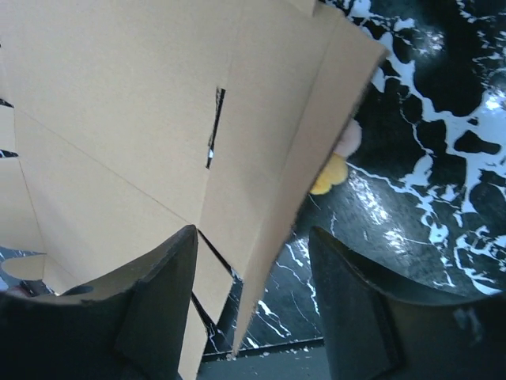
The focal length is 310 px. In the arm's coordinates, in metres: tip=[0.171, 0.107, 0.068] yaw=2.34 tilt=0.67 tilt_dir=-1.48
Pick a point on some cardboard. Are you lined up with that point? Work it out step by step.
Cardboard: pixel (113, 79)
Spot straight below the gripper: (301, 188)
Offset right in the image ~ -0.156 m
Offset up in the image ~ 0.056 m
Image right, in the arm's axes = (cos(yaw), sin(yaw)) = (cos(2.34), sin(2.34)) = (-0.696, 0.718)
Image up, in the arm's axes = (-sin(yaw), cos(yaw)) = (-0.718, -0.696)
Move = offset right * image right + offset up * image up = -0.156 * (-0.696, 0.718) + 0.056 * (-0.718, -0.696) = (0.068, -0.151) m
Goal = tip + move = (0.171, 0.107) + (0.068, -0.151) = (0.239, -0.044) m
Length of the move = sqrt(0.068**2 + (-0.151)**2) = 0.166 m
Lined up (within 0.02 m)? 0.166 >= 0.02, so no
